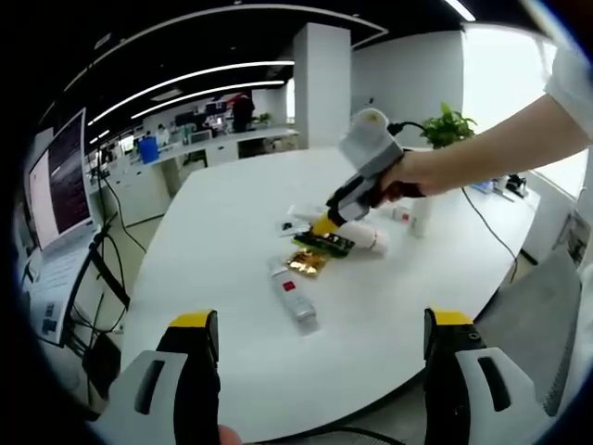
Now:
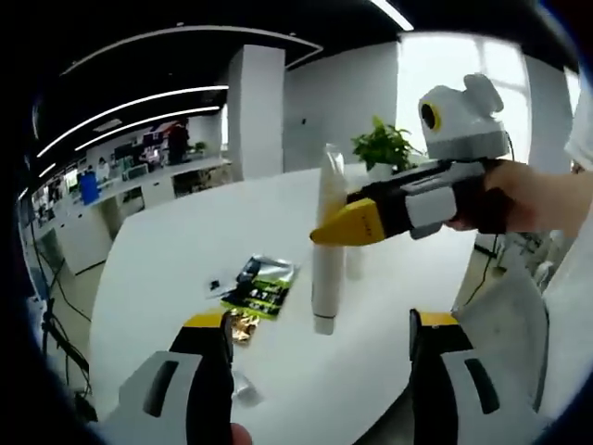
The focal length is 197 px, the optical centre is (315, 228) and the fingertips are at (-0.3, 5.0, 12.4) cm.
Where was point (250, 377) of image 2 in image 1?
[314, 304]
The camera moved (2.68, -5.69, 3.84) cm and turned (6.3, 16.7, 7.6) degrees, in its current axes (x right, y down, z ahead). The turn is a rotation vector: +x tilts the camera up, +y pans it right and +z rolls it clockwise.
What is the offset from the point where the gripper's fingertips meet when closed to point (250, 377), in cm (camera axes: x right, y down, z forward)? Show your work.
Match in image 1: (314, 304)
Lens distortion: too large to triangulate
Depth by eye ≈ 19.4 cm
Right of the camera ≈ -8.6 cm
Down from the camera ≈ 19.8 cm
Offset = (right, down, depth) - fingertips = (-8.6, 19.8, 19.4) - (-0.3, 5.0, 12.4) = (-8.3, 14.8, 7.0) cm
Is that point where the fingertips would close? no
